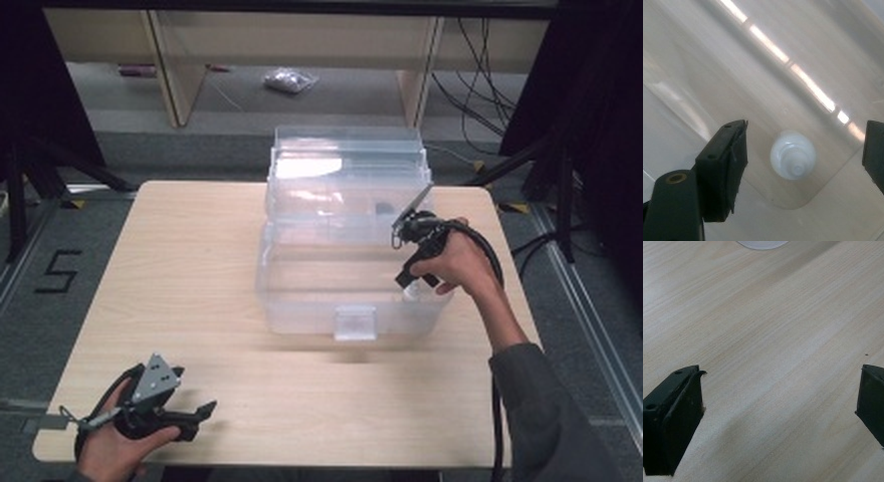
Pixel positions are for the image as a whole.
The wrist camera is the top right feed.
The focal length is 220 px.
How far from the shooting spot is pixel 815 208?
19.7 centimetres

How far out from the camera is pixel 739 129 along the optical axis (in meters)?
0.097

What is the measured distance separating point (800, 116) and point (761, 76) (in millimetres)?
50

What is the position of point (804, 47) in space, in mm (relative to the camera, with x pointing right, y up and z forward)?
(37, 65, 193)

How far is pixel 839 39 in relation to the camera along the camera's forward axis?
0.191m

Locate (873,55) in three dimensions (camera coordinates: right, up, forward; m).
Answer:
(0.101, 0.059, 0.190)

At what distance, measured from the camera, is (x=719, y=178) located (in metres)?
0.072

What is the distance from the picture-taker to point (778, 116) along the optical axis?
196mm

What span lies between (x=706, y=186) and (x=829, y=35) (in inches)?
6.79

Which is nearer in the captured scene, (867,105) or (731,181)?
(731,181)

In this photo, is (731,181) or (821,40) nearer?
(731,181)

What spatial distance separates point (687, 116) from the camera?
0.658 feet

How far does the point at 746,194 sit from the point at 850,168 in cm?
9.8

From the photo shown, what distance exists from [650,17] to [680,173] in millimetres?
181

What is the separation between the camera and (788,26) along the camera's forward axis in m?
0.193

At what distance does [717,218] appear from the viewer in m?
0.074

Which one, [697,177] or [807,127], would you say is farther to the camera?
[807,127]
